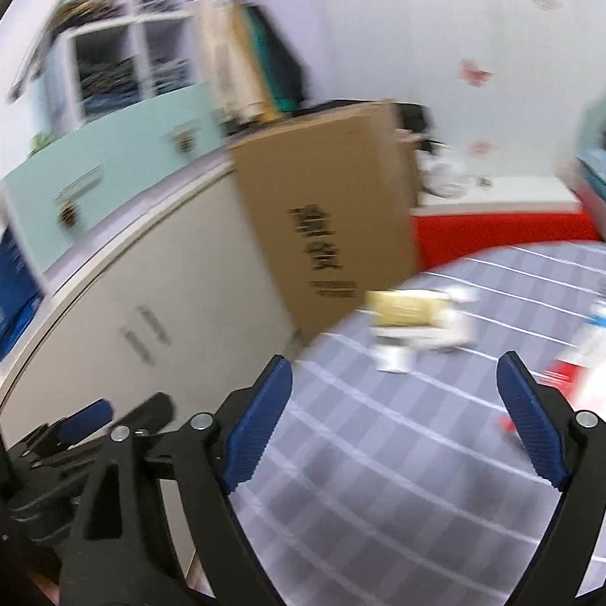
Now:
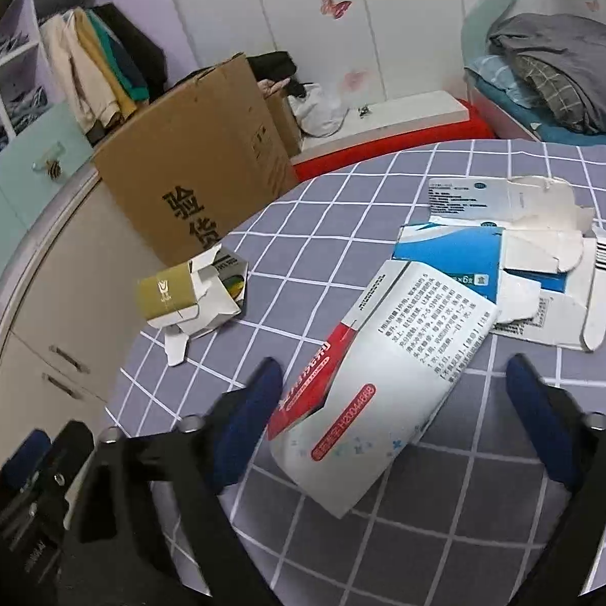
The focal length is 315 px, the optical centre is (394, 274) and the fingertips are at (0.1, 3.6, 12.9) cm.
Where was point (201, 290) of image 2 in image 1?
[446, 316]
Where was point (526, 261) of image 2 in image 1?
out of view
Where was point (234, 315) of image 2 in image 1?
[464, 343]
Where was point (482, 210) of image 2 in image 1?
out of view
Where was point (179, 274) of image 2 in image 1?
[425, 299]
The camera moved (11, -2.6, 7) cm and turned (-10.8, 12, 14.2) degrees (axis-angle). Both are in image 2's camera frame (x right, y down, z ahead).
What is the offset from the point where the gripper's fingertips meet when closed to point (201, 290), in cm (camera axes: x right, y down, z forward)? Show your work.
Match in image 1: (446, 316)
Lens distortion: too large to triangulate
Depth ≈ 16.5 cm
Right of the camera ≈ -11.7 cm
Down from the camera ≈ 1.0 cm
Offset = (right, down, depth) - fingertips = (-11.7, 1.0, 16.5) - (0.1, 3.6, 12.9) = (-11.8, -2.6, 3.6) cm
Is that point where the fingertips would close? no
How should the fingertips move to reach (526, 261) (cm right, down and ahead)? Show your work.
Match in image 1: out of view, so can't triangulate
Depth ≈ 13.8 cm
Right of the camera ≈ 6.2 cm
Down from the camera ≈ -0.6 cm
Offset = (right, down, depth) - fingertips = (6.2, -0.6, 13.8) - (0.1, 3.6, 12.9) = (6.1, -4.2, 0.9) cm
Is that point where the fingertips would close? no
